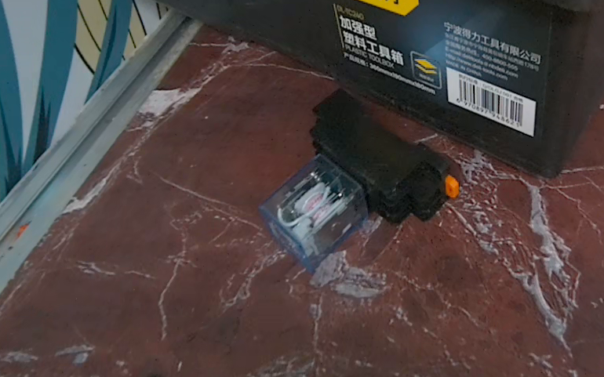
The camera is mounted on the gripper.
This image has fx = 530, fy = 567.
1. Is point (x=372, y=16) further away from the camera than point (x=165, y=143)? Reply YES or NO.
NO
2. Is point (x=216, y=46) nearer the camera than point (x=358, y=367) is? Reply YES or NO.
NO
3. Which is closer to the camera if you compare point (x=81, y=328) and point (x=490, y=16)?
point (x=490, y=16)
